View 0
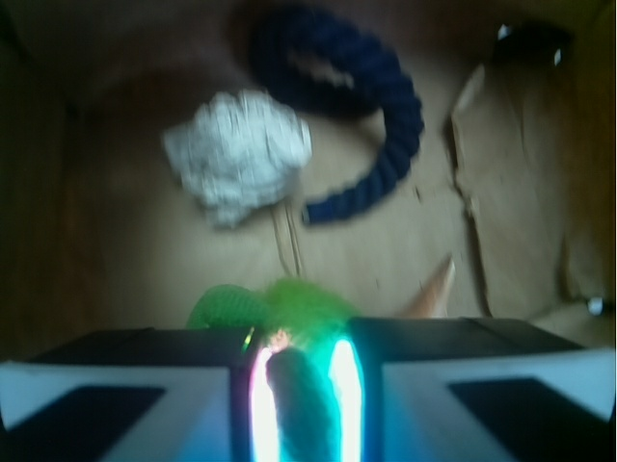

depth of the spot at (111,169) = 15 cm.
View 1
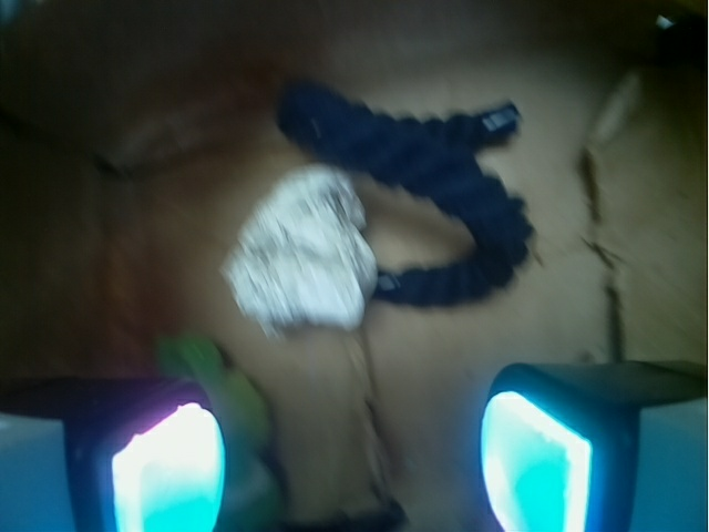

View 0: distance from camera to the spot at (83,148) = 15 cm.
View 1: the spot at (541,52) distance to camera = 16 cm.
